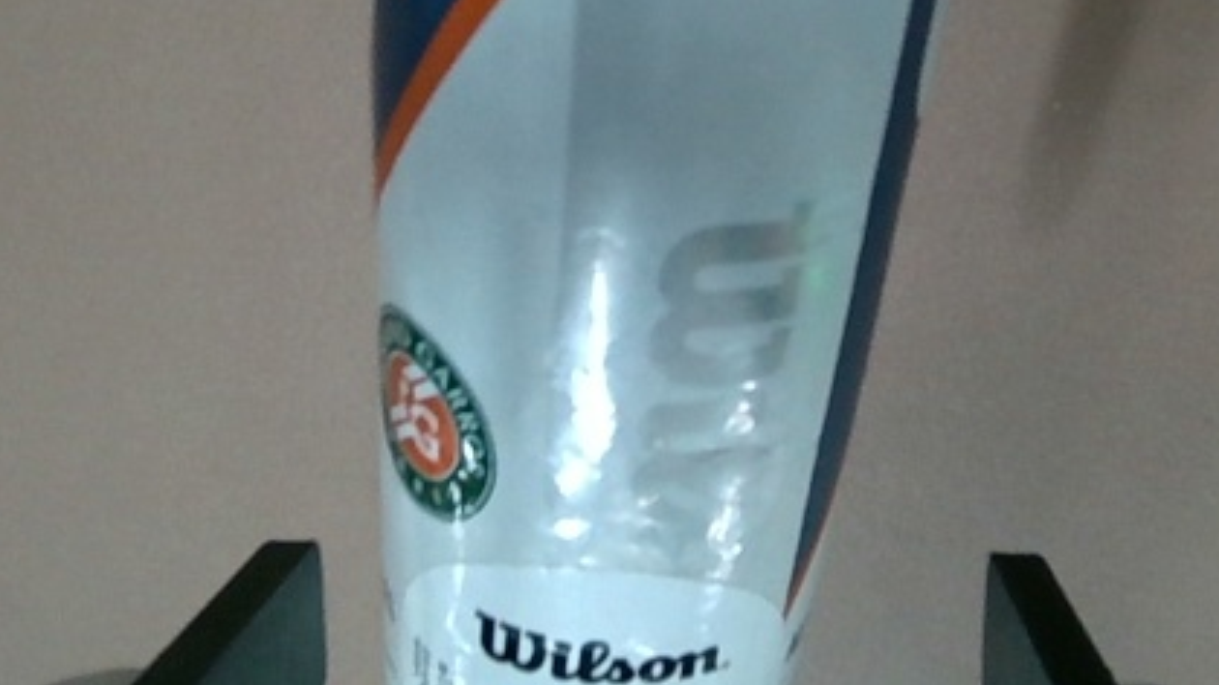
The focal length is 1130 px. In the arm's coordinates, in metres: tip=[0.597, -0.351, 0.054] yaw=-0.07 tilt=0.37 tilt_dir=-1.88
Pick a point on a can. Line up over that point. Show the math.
Can: at (660, 271)
Going straight down, the gripper lands at: (655, 617)
Error right in the image ≈ 0.005 m
Error up in the image ≈ 0.066 m
Image right, in the arm's axes = (cos(yaw), sin(yaw)) = (cos(-0.07), sin(-0.07)) = (0.998, -0.070)
Image up, in the arm's axes = (-sin(yaw), cos(yaw)) = (0.070, 0.998)
Move = error right × image right + error up × image up = 0.005 × (0.998, -0.070) + 0.066 × (0.070, 0.998) = (0.010, 0.066) m
Goal = tip + move = (0.597, -0.351) + (0.010, 0.066) = (0.607, -0.285) m
Distance to move = √(0.010² + 0.066²) = 0.067 m
Lined up before the move (within 0.02 m)? 0.067 ≥ 0.02, so no
